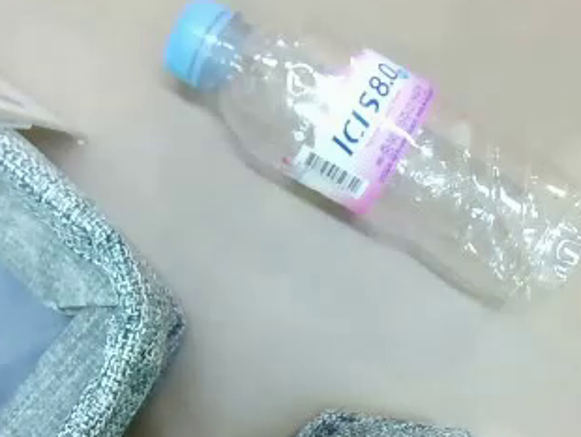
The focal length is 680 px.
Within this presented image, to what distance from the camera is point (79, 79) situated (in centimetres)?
27.0

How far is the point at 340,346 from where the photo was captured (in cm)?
26.0

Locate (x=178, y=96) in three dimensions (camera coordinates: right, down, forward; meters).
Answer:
(-0.046, -0.050, 0.274)

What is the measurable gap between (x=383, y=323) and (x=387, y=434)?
91 millimetres

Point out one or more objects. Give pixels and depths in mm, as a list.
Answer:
- pink label (366, 130): 224 mm

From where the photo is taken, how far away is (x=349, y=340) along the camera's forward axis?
26.1 cm

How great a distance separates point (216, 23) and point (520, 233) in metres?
0.14

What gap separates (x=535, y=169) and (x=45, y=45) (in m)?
0.21

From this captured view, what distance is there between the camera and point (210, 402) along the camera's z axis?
24.8 centimetres

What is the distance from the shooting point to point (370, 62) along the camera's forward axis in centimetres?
23.0

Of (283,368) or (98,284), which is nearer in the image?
(98,284)

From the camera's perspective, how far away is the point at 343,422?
0.25m

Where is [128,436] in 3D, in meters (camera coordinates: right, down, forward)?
(-0.061, 0.081, 0.241)

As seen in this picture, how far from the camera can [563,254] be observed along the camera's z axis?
10.07 inches

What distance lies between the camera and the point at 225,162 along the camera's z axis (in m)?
0.27

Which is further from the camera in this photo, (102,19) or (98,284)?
(102,19)

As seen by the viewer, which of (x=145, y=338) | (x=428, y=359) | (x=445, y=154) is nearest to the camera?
(x=145, y=338)

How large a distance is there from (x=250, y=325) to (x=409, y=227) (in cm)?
7.2
